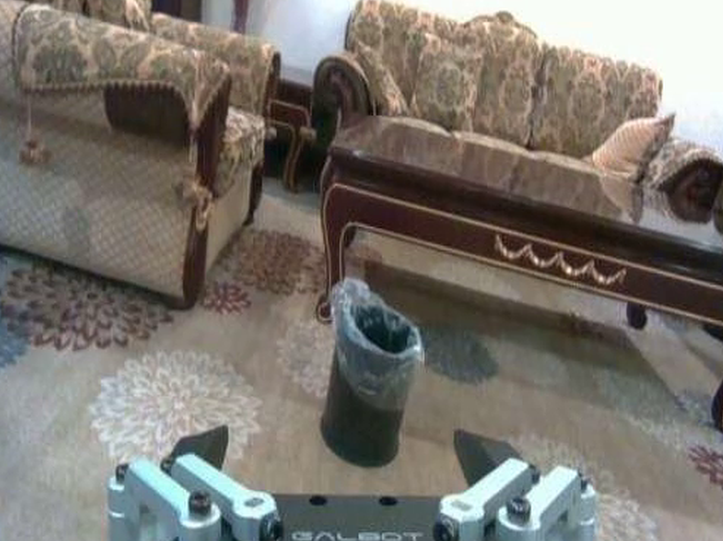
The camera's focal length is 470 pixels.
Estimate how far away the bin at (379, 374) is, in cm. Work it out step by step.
Actual size ≈ 22.4 cm
Opposite edges: (331, 370), (414, 377)
Apparent size = √((414 − 331)² + (377 − 370)²) = 83 px
Distance from the camera = focal length × actual size ÷ apparent size = 470 × 22.4 ÷ 83 = 126.8 cm
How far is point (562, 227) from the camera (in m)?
1.635
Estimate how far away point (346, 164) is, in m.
1.676
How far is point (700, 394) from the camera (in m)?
1.955
